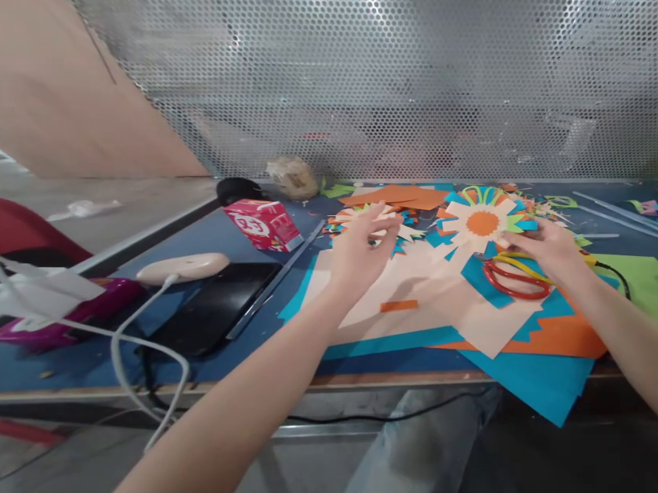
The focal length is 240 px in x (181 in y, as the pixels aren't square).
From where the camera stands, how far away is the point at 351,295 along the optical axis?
0.892 feet

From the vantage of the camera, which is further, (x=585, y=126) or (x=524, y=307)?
(x=585, y=126)

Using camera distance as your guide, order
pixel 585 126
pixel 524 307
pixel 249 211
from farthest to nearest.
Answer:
pixel 585 126, pixel 249 211, pixel 524 307

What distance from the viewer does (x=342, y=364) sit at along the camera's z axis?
11.11 inches

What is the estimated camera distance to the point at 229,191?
65.8cm

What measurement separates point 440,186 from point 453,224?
1.273 feet

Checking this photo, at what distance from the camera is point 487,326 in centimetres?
24.7

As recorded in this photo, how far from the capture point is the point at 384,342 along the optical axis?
0.280m

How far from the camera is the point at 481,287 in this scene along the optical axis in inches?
11.45

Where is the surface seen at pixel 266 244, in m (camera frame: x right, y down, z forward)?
(-0.092, -0.006, 0.490)

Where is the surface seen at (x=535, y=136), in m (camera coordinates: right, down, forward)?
(0.653, -0.499, 0.608)

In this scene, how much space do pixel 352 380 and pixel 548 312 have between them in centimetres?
24.0

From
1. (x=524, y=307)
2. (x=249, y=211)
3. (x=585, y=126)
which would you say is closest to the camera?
(x=524, y=307)

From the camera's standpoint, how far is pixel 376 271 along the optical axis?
276 millimetres

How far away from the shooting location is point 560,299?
0.233 m

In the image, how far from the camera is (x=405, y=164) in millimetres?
702

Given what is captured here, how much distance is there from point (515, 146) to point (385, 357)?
87.2 cm

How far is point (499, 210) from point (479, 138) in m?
0.661

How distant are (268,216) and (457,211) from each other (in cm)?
28.1

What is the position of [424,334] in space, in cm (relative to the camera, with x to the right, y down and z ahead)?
(10.1, 13.3, 26.9)

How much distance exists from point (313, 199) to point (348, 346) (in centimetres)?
47.5

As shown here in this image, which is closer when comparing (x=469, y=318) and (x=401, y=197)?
(x=469, y=318)
